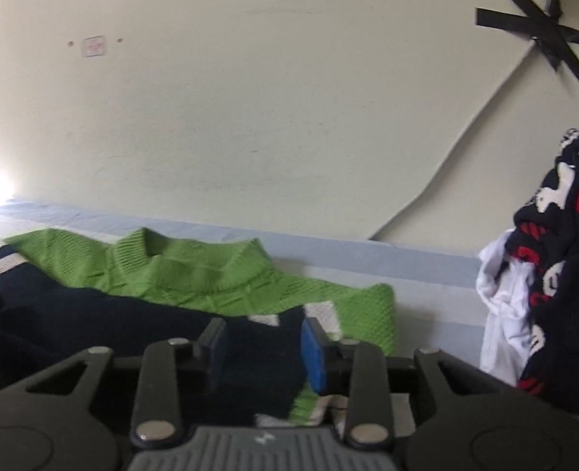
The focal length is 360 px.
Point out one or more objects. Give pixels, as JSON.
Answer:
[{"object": "white cable", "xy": [450, 153]}]

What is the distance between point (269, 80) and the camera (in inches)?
13.53

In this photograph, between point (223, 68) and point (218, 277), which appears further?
point (223, 68)

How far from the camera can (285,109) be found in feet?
1.167

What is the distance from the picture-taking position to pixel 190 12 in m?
0.318

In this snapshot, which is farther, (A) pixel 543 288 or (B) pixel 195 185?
(B) pixel 195 185

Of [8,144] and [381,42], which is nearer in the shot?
[381,42]

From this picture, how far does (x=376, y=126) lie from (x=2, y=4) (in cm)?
56.1

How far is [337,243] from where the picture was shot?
38.2 centimetres

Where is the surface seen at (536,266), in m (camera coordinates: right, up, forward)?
(0.197, -0.024, 0.234)

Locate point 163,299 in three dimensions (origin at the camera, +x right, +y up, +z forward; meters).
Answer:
(-0.096, -0.049, 0.261)

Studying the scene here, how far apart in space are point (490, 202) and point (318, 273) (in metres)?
0.213

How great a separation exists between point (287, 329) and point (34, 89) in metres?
0.470

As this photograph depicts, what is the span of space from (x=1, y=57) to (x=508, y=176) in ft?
2.310

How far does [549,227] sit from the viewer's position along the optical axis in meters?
0.239

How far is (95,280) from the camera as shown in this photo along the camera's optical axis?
279 mm

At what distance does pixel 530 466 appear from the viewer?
0.040 m

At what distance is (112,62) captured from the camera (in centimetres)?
35.4
